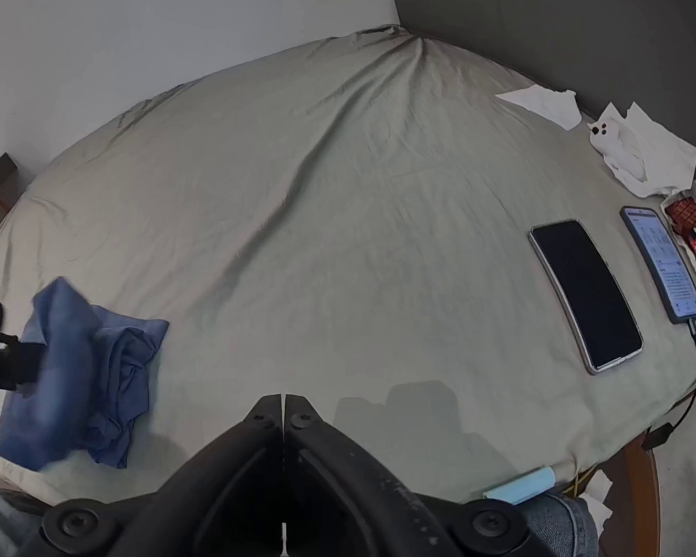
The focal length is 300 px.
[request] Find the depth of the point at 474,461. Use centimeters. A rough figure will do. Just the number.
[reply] 18
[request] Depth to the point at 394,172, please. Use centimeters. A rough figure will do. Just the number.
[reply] 37
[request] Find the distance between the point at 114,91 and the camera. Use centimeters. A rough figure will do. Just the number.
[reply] 91
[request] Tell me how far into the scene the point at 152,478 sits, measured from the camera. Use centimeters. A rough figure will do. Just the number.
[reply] 18
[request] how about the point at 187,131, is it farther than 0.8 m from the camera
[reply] no
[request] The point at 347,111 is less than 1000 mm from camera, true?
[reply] yes
